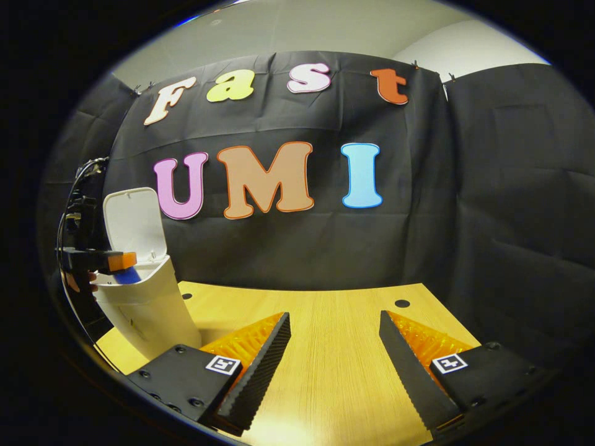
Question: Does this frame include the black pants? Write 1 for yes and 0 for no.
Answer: 0

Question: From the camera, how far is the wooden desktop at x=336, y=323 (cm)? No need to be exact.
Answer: approx. 47 centimetres

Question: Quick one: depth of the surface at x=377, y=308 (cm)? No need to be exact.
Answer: approx. 51 centimetres

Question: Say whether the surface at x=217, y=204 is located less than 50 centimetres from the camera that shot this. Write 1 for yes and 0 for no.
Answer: 0

